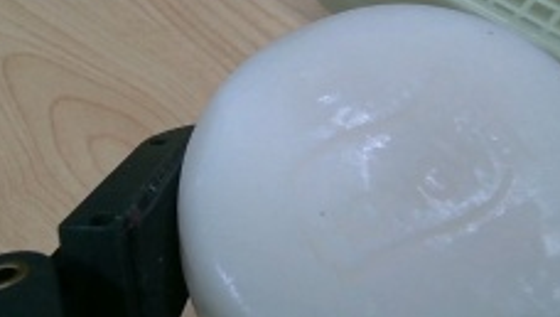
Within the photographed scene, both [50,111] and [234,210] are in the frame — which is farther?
[50,111]

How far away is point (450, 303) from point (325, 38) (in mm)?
42

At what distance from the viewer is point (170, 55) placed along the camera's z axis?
189mm

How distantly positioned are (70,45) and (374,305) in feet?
0.554

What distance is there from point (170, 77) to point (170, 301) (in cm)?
11.7

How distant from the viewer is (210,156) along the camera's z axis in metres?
0.075

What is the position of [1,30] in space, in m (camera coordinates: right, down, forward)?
(-0.100, -0.046, 0.204)

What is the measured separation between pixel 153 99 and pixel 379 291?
0.439ft

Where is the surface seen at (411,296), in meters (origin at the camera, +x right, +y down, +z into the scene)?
(0.016, 0.016, 0.062)

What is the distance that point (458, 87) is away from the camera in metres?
0.072

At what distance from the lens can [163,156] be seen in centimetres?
8.4

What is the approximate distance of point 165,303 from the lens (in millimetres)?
78

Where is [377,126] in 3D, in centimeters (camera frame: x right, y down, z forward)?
(1.3, -0.4, 7.1)

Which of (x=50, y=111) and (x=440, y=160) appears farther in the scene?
(x=50, y=111)

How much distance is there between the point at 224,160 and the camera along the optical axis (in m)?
0.073

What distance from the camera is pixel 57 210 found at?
0.541ft

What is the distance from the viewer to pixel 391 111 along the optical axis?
7.2cm

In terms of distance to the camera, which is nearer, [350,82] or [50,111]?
[350,82]

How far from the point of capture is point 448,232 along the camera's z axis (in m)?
0.064
